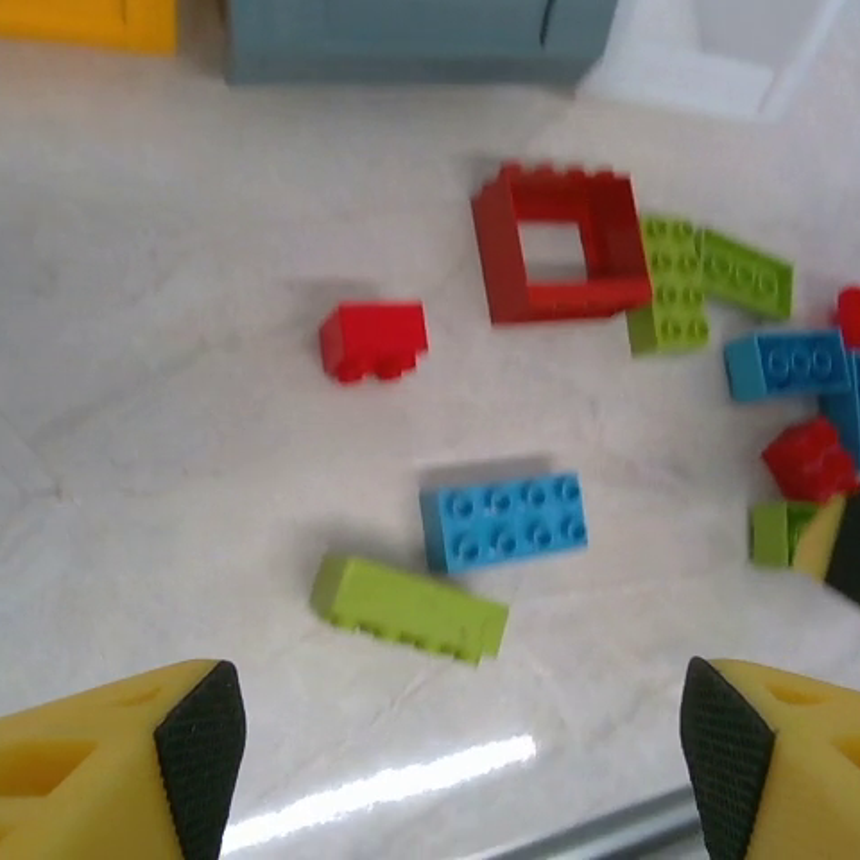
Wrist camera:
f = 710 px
Where is the blue brick located at (509, 520) vertically in the frame compared to the small red lego located at (378, 339), up or down?

Down.

To move the blue lego located at (780, 362) onto the spot where the blue brick located at (509, 520) is, which way and how far in camera left/right, up/down and forward/back? (in centimetres)

14.0 cm to the left / 6.9 cm down / 7.4 cm back.

Relative position in the image: is the small red lego located at (378, 339) right or left of the blue lego located at (780, 362)?

Left.

If the gripper were moved 10 cm forward, would its fingertips pass beyond the small red lego located at (378, 339)?

No.

